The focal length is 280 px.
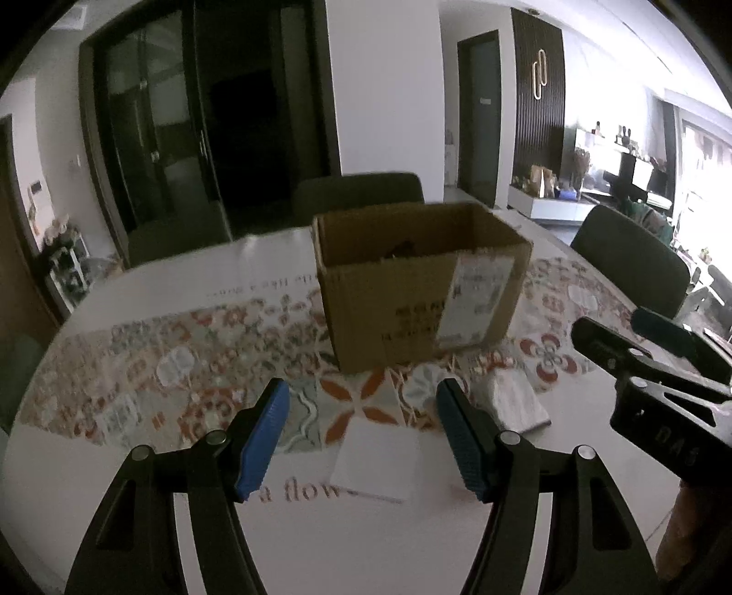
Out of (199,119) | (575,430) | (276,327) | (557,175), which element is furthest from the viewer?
(557,175)

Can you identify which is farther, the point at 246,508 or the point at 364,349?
the point at 364,349

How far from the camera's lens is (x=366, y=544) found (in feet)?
0.618

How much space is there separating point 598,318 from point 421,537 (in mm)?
459

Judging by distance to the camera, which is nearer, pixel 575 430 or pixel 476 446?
pixel 476 446

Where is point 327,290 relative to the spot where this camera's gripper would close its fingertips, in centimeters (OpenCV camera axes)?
(-3.2, -5.4, 12.6)

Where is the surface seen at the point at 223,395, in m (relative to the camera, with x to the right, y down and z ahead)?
(-0.182, 0.110, 0.325)

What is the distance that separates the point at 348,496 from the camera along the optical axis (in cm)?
22.8

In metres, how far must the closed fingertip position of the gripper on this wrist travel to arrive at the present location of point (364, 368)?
0.212

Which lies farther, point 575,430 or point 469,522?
point 575,430

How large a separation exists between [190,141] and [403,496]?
5.935ft

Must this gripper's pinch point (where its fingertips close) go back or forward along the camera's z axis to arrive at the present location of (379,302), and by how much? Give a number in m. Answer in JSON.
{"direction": "forward", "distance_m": 0.144}

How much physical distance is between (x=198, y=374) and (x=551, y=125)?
3.262 metres

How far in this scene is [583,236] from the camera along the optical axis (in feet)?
1.868

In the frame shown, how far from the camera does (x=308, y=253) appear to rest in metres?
0.599

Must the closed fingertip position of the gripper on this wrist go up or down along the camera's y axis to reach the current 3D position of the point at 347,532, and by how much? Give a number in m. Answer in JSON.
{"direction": "down", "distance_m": 0.167}

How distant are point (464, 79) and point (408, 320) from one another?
12.563 ft

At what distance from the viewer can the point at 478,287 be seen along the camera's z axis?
0.285m

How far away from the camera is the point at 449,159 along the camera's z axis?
3.216 metres

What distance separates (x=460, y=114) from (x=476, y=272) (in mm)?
3715

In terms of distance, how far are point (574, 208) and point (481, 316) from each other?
109.69 inches

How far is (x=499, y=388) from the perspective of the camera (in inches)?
9.76

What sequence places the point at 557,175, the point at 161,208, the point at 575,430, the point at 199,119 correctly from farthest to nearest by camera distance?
the point at 557,175 > the point at 161,208 > the point at 199,119 > the point at 575,430

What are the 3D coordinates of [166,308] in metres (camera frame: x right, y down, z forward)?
(-0.410, -0.006, 0.485)

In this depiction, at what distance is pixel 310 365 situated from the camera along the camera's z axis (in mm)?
359

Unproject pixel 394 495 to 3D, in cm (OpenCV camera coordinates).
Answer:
(3.0, 17.5, 22.6)

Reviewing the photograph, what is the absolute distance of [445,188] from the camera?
340.1 centimetres
